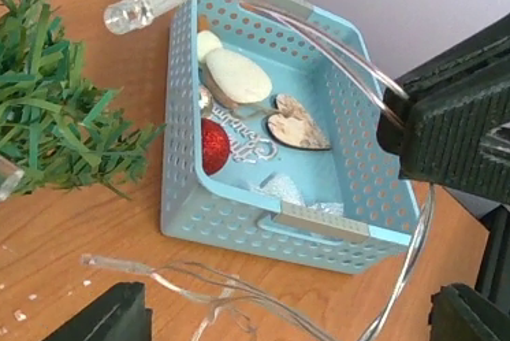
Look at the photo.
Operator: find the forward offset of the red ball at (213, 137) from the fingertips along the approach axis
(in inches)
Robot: Close to 12.5 inches.
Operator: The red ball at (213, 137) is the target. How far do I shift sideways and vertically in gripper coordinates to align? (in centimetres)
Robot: Go 6.2 centimetres to the left and 12.2 centimetres down.
